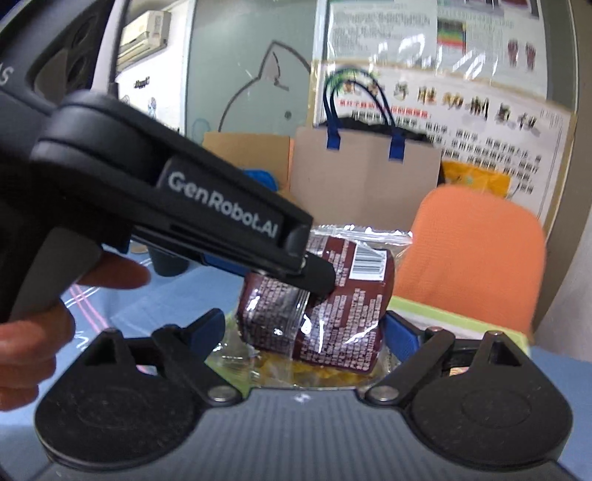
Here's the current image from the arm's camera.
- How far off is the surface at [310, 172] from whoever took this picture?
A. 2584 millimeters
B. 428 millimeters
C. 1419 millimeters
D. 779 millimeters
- D
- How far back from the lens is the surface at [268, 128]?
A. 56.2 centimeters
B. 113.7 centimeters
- B
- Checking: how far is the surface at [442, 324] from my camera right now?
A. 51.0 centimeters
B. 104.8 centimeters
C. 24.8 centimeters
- C
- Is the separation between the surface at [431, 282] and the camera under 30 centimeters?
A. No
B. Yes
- A
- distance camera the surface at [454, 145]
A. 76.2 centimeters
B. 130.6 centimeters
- A
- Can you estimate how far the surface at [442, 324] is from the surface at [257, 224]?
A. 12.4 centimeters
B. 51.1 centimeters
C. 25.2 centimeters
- C
